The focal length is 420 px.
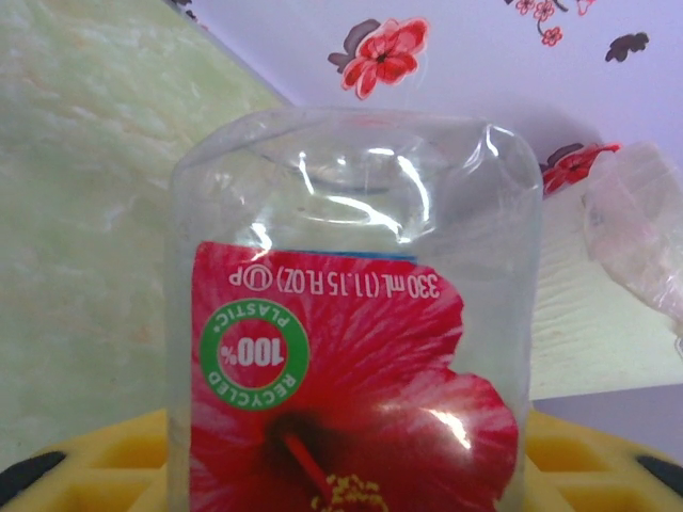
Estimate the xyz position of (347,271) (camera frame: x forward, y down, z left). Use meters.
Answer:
(0.063, 0.002, -0.001)

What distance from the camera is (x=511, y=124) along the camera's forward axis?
55.7 centimetres

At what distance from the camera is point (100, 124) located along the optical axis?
309 millimetres

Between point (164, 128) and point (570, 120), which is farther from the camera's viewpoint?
point (570, 120)

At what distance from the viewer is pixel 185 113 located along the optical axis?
1.237 feet

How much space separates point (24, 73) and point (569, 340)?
520 millimetres

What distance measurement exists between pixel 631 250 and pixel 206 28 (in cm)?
49.7

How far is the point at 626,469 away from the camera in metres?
0.062

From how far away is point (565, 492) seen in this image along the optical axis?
57mm

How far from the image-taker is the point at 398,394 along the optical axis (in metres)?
0.059

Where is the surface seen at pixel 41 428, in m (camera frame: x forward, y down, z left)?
(0.216, 0.090, 0.156)

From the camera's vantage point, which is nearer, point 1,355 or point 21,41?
point 1,355

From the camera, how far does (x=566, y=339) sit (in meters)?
0.433

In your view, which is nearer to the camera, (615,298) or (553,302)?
(615,298)

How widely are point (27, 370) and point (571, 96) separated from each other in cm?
60.7

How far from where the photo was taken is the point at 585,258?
0.414 m

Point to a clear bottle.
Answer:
(349, 347)

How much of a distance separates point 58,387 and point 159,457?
0.663 feet
